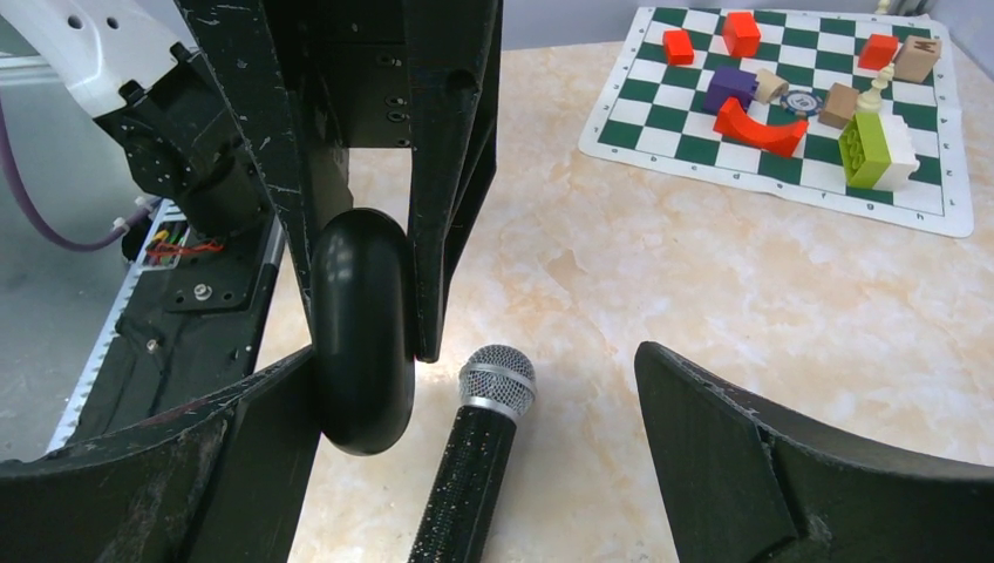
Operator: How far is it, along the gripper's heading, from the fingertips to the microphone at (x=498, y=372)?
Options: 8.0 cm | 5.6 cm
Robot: 8.0 cm
